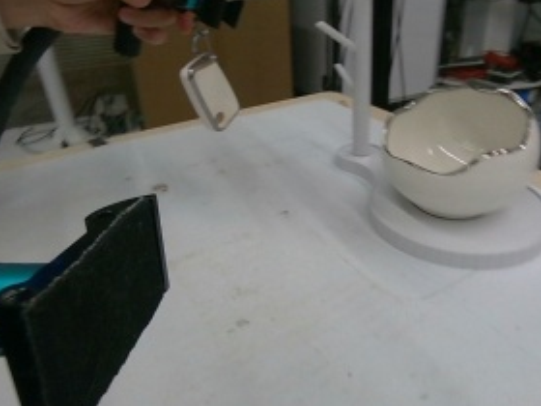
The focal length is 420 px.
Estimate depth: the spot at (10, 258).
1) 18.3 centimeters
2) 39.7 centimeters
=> 2
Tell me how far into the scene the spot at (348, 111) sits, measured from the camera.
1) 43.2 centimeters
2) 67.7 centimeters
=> 2
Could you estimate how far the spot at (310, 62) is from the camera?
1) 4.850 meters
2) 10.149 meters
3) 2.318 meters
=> 3
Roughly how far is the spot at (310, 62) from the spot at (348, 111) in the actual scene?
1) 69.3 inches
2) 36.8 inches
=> 1
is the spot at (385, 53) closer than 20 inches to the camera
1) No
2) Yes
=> 1
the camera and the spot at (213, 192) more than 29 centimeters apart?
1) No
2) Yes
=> 2
